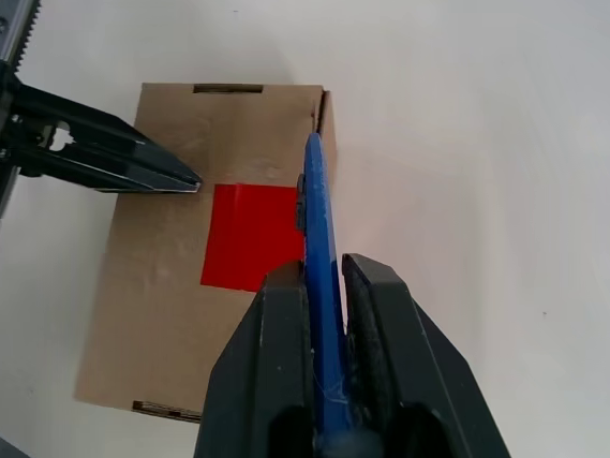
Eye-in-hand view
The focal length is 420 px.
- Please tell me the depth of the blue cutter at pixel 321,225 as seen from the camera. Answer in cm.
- 9.6 centimeters
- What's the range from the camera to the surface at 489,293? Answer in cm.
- 21.5 centimeters
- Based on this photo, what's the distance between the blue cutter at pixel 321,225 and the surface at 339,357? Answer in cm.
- 3.5 centimeters
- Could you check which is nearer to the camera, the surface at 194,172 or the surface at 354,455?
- the surface at 354,455
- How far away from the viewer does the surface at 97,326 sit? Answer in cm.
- 16.4 centimeters
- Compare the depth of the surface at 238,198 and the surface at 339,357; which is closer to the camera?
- the surface at 339,357
